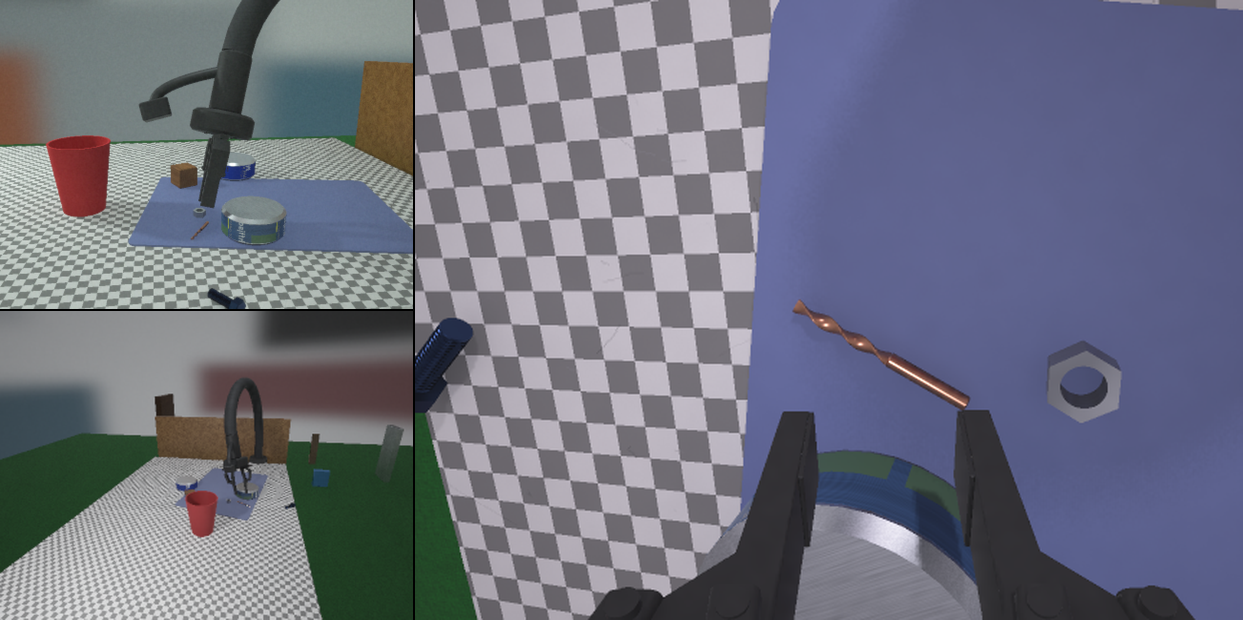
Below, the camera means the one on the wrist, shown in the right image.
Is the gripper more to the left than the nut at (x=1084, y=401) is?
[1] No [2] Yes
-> 2
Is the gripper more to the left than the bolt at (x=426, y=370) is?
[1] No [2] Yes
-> 1
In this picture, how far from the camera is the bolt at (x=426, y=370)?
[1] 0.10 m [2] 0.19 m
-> 2
